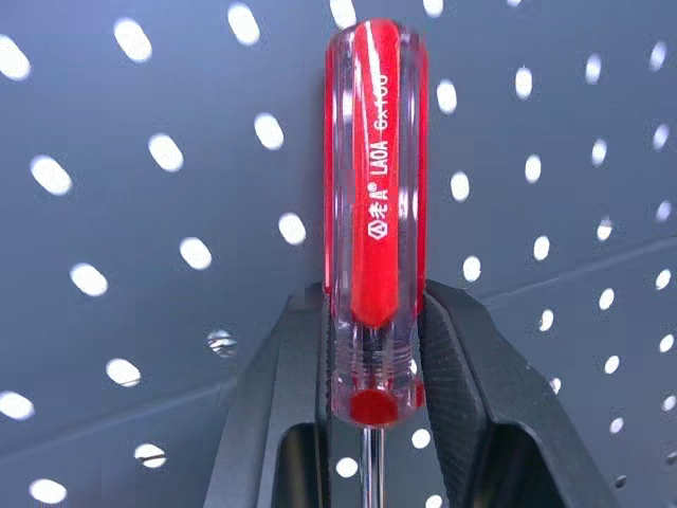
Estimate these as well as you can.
Prompt: Is the screwdriver at column 372, row 212 nearer than 15 centimeters to the camera or not? Return JSON.
Response: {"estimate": true}

Prompt: Could you work out the distance between the spot at pixel column 486, row 481 and the screwdriver at column 372, row 212 in centimeters? Return JSON.
Response: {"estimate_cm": 5.1}

Prompt: Distance, the spot at pixel column 524, row 53 to the spot at pixel column 586, row 366 in centimeters? Return JSON.
Response: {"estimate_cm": 10.2}

Prompt: Give me the direct distance from the spot at pixel column 146, row 387 to the spot at pixel column 85, row 198. I need it in centimeters. Return JSON.
Response: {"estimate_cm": 4.9}

Prompt: Tell me how far it is between the spot at pixel column 566, row 102 and the spot at pixel column 582, row 209. I need it in centimeters. Return JSON.
Response: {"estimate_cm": 3.3}

